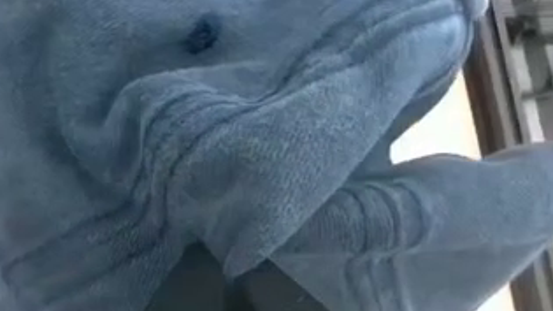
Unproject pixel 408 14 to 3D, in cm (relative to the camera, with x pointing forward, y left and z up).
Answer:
(12.7, -2.7, 2.9)

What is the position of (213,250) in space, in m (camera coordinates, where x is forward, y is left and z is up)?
(0.100, 0.011, -0.017)

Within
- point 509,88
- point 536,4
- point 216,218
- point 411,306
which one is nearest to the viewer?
point 216,218

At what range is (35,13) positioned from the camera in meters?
0.116

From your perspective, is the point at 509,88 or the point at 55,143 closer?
the point at 55,143

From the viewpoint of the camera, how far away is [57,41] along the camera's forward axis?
0.382ft

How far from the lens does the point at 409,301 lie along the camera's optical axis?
12.3 cm

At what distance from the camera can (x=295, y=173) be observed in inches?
3.96

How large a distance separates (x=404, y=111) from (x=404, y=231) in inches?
0.98

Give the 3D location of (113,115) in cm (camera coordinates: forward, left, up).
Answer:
(11.2, 3.3, 0.8)

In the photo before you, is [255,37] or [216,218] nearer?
[216,218]

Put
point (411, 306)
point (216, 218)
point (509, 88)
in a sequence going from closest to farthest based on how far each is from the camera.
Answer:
point (216, 218) → point (411, 306) → point (509, 88)

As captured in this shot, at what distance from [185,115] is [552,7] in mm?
1362

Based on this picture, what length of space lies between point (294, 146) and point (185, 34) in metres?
0.039

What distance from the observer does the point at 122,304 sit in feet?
0.359

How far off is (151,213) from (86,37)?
0.041m

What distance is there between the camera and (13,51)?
0.117 meters

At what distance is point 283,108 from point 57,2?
0.055m

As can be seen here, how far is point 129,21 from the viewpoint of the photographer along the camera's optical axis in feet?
0.387

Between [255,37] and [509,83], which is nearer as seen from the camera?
[255,37]

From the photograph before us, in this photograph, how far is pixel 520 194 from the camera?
13.0 cm

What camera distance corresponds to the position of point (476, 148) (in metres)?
0.377

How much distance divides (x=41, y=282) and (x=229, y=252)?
1.76 inches
